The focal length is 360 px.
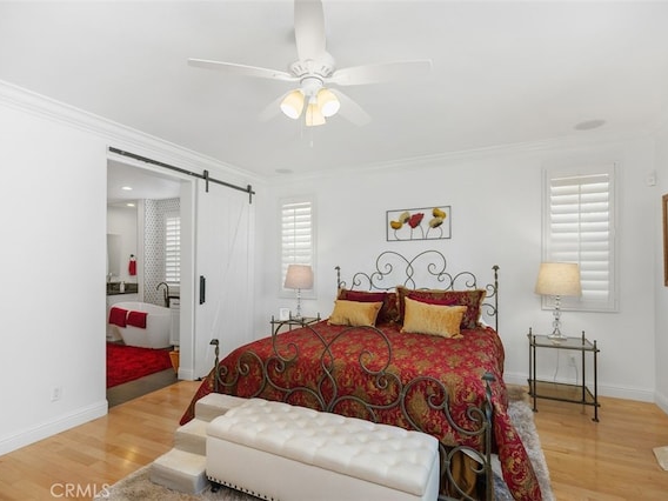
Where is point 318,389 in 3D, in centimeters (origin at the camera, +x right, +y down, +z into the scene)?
(-11, 95, 242)

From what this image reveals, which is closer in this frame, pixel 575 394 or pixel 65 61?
pixel 65 61

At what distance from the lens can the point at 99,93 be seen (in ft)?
9.16

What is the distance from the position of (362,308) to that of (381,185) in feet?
6.12

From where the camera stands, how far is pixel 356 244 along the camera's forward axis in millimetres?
4901

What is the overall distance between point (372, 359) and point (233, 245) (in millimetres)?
3168

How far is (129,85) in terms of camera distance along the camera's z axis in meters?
2.67

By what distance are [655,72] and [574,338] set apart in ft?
8.27

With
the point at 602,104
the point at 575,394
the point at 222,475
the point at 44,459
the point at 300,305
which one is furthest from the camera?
the point at 300,305

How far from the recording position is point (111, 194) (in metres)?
6.51

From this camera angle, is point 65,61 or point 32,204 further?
point 32,204

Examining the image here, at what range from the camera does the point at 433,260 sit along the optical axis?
447 cm

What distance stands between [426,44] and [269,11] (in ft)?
3.10

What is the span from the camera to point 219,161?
468cm

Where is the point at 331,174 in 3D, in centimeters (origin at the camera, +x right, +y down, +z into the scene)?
(-4, -108, 507)

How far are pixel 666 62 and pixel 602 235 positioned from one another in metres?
1.82

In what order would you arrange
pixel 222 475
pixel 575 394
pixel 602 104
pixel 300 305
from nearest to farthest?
pixel 222 475, pixel 602 104, pixel 575 394, pixel 300 305

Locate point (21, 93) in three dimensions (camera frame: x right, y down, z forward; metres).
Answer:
(-2.39, -1.20, 2.72)

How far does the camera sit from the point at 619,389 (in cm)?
368

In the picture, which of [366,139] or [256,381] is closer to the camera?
[256,381]

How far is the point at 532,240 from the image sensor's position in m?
4.02

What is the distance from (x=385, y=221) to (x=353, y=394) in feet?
9.22

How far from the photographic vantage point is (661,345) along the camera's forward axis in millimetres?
3435
